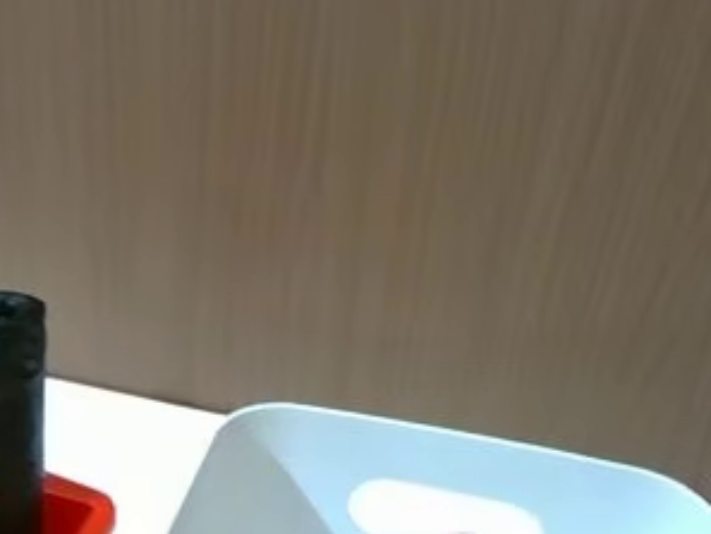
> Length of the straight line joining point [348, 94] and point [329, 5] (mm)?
They're about 45 mm apart.
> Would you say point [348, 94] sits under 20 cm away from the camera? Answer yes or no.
no
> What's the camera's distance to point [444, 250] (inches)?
It's 20.2 in away.
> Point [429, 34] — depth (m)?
Maybe 0.464 m.
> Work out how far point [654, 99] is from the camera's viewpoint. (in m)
Depth: 0.462 m.
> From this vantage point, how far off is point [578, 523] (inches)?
About 15.7 in from the camera.
